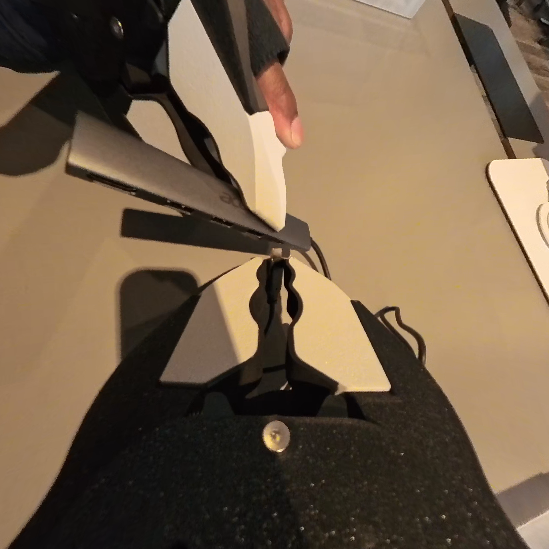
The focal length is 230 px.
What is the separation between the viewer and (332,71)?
26.3cm

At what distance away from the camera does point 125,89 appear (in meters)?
0.112

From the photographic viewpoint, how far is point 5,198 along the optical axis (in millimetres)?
142

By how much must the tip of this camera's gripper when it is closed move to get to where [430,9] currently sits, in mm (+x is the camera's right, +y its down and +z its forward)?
(252, -421, 228)

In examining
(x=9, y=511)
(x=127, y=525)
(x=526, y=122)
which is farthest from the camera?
(x=526, y=122)

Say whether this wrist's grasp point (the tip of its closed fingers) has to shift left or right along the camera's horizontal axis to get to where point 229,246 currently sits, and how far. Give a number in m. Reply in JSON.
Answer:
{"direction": "left", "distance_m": 0.035}

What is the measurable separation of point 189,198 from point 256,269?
0.043 m

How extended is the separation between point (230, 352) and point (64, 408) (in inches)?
4.84

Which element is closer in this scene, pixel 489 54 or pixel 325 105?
pixel 325 105

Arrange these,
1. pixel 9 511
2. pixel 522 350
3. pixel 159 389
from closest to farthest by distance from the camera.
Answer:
pixel 159 389 < pixel 9 511 < pixel 522 350

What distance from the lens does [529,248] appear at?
10.86 inches

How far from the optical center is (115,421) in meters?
0.055

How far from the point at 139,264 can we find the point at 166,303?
3.2 centimetres

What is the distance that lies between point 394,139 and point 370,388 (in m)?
0.294

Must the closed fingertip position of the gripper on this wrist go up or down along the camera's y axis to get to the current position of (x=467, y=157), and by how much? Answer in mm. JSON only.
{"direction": "up", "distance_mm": 142}

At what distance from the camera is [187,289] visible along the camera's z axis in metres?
0.159

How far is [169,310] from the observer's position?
15.2 centimetres

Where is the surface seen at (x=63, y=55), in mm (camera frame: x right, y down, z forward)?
(-155, -161, 169)

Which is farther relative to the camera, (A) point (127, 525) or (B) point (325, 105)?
(B) point (325, 105)

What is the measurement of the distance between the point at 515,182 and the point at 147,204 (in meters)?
0.439

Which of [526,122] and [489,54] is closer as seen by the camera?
[526,122]

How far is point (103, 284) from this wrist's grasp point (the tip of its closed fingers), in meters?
0.110

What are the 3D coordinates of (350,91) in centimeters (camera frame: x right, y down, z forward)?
(8.6, -20.9, 26.3)

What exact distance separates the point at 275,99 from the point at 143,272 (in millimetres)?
128

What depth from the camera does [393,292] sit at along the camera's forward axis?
20.8 cm

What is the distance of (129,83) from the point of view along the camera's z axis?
10.8cm

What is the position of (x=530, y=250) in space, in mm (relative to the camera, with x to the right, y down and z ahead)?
(307, -29, 276)
